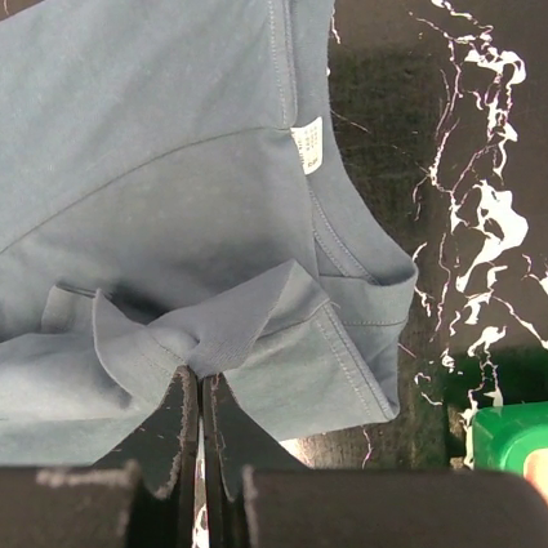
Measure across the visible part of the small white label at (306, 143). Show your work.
Actual size ≈ 2.5 cm
Endpoints: (306, 125), (306, 173)
Size in the image = 173 - 125 = 48 px
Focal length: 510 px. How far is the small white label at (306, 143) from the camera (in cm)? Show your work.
Depth = focal length · actual size / size in the image = 510 · 2.5 / 48 = 26.6 cm
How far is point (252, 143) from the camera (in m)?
0.266
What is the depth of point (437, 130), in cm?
26.1
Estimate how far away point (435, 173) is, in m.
0.265
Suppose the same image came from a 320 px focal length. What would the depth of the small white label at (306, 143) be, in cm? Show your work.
Depth = focal length · actual size / size in the image = 320 · 2.5 / 48 = 16.7 cm
